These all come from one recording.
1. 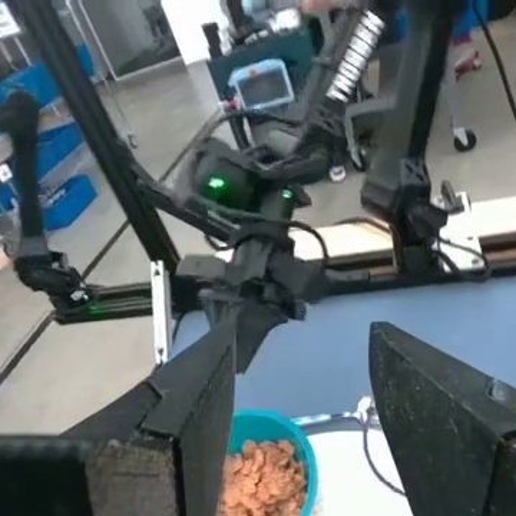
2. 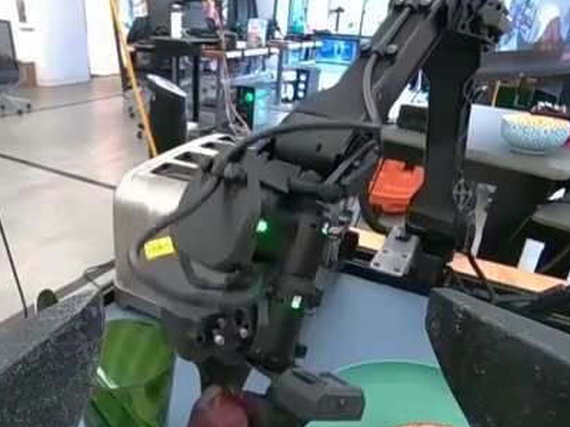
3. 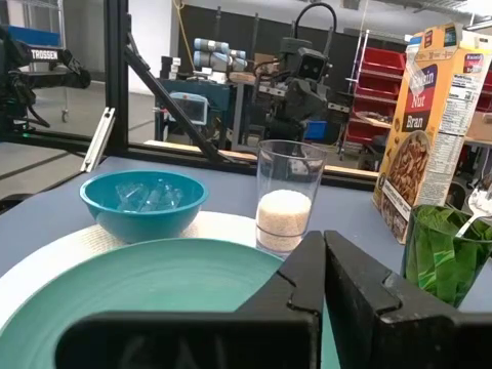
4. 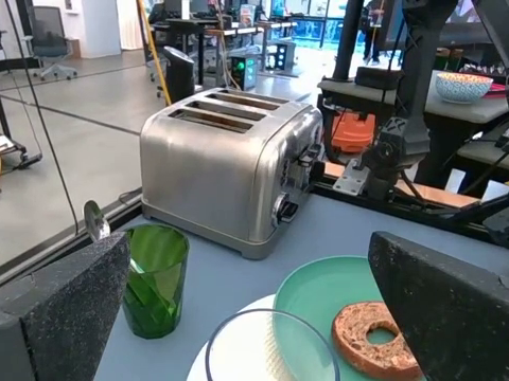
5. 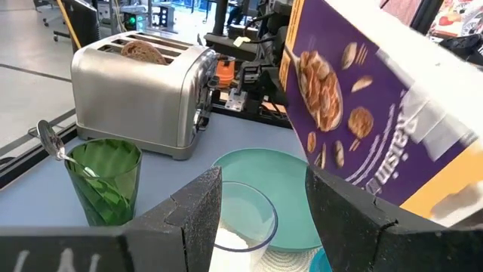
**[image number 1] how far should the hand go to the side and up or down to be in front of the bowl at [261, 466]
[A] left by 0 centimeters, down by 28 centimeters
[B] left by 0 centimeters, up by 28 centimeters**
A

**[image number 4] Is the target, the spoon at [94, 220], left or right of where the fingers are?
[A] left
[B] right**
A

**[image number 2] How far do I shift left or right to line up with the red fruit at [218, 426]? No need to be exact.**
left by 2 centimeters

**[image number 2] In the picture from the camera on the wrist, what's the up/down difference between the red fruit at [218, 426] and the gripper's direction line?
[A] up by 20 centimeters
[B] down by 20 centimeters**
B

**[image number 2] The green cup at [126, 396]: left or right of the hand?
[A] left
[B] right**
A

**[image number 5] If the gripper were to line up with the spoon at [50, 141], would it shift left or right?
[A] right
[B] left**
B

